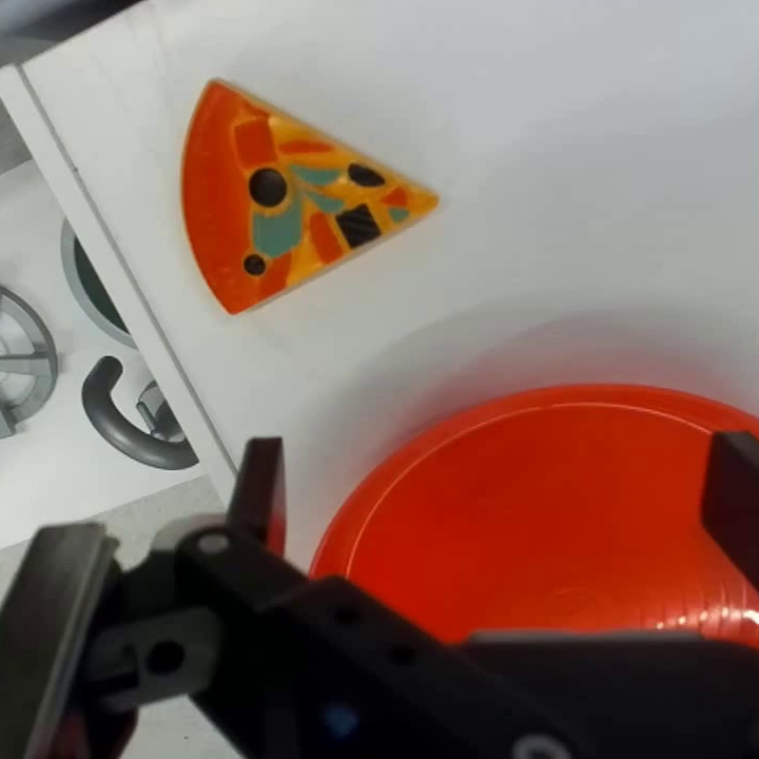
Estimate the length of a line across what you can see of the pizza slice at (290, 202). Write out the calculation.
Real span ~ 6.0 cm
Edge pixels: (230, 313), (326, 136)
Span in the image = sqrt((326 - 230)**2 + (313 - 136)**2) = 201 px
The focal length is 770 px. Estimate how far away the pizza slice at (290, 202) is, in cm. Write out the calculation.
Depth = focal length * real span / span in the image = 770 * 6.0 / 201 = 23.0 cm
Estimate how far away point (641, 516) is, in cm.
25.1
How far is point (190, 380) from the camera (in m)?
0.254
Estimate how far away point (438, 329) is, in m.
0.240
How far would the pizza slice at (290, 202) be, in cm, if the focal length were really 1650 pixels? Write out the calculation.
Depth = focal length * real span / span in the image = 1650 * 6.0 / 201 = 49.3 cm
